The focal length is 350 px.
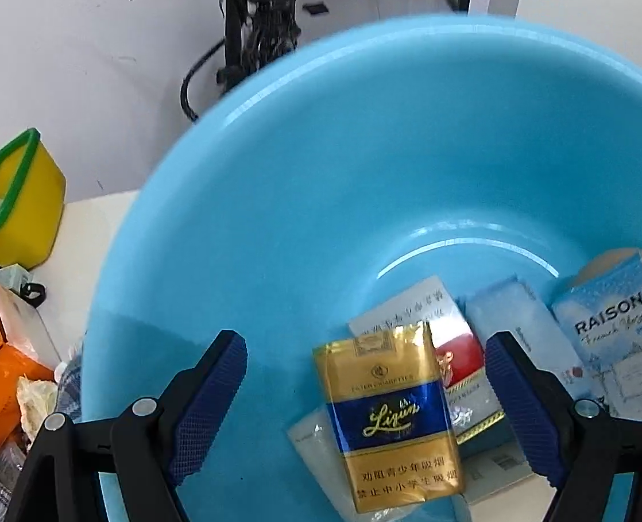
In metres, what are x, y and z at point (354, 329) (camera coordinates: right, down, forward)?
(0.017, 0.036, 0.182)

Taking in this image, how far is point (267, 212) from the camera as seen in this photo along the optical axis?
135 millimetres

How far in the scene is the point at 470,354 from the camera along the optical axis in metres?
0.164

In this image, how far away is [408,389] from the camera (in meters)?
0.145

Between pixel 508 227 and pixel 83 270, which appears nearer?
pixel 508 227

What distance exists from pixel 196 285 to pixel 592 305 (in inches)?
6.95

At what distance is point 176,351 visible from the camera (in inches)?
4.55

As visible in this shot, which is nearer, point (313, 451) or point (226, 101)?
point (226, 101)

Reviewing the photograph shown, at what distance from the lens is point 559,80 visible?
0.113m

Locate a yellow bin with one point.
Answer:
(22, 208)

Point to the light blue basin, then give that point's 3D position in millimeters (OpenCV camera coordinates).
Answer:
[309, 174], at (-5, -35, 139)

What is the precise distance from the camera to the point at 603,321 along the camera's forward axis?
13.0cm

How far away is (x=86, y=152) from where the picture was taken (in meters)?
0.708

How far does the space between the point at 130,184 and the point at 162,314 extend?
0.971 m

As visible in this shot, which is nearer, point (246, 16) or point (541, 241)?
point (541, 241)

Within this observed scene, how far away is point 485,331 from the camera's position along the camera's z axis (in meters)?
0.164

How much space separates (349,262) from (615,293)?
0.138 m

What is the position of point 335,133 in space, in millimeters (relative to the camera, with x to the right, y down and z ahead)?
(5, -50, 133)

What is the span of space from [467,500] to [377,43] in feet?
0.632

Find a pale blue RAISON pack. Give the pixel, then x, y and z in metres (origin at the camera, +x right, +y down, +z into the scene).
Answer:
(622, 346), at (0.145, 0.046, 0.122)
